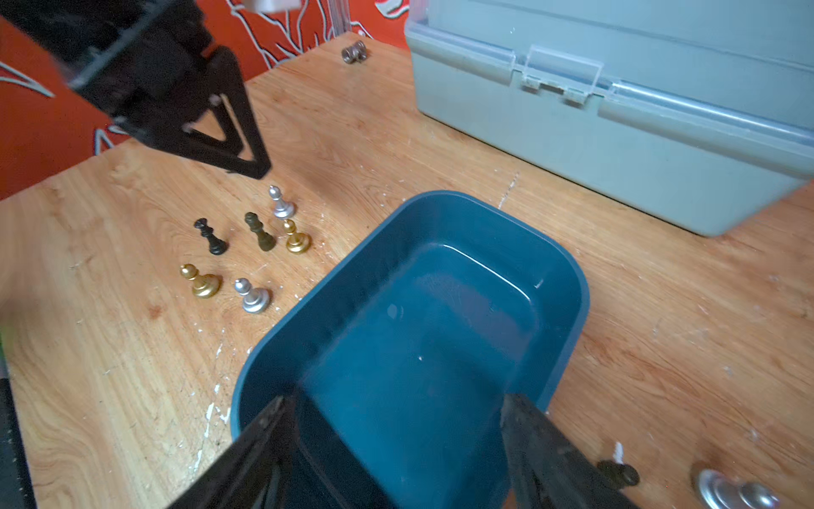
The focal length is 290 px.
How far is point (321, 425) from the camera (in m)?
0.22
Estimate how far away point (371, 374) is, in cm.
24.2
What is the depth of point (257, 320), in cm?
28.1
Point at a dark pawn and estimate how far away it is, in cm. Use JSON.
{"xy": [218, 246], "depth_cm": 32.6}
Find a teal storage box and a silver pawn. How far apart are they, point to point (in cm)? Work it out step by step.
Teal storage box: at (657, 99), depth ≈ 24.6 cm
Silver pawn: at (255, 295), depth ≈ 28.0 cm
Offset in the image plane ≈ 39.9 cm
Depth offset = 28.0 - 24.6 = 3.4 cm
Total distance = √(offset in the image plane² + depth offset²) = √(39.9² + 3.4²) = 40.0 cm
